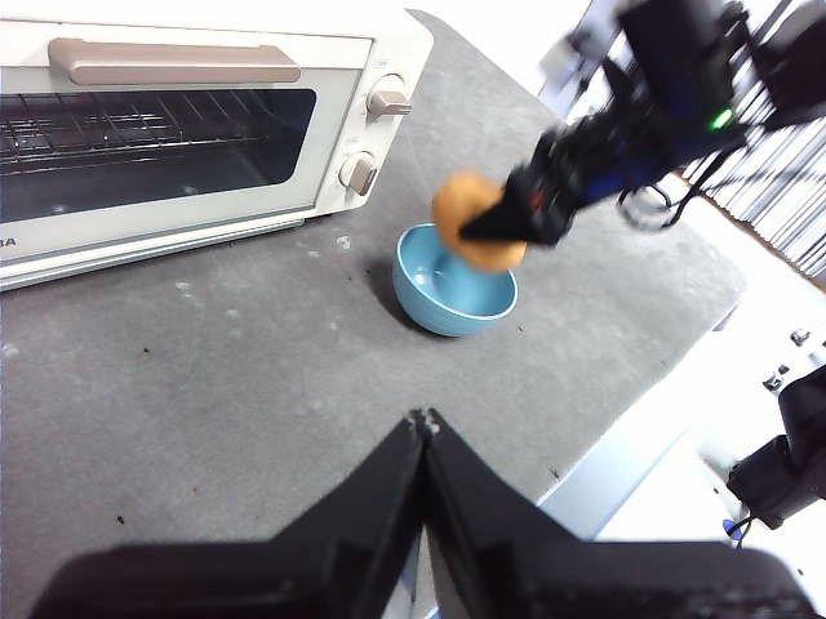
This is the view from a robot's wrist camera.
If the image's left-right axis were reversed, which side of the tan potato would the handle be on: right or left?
Right.

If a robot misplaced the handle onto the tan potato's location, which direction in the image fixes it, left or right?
Left.

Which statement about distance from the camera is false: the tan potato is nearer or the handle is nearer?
The tan potato is nearer.

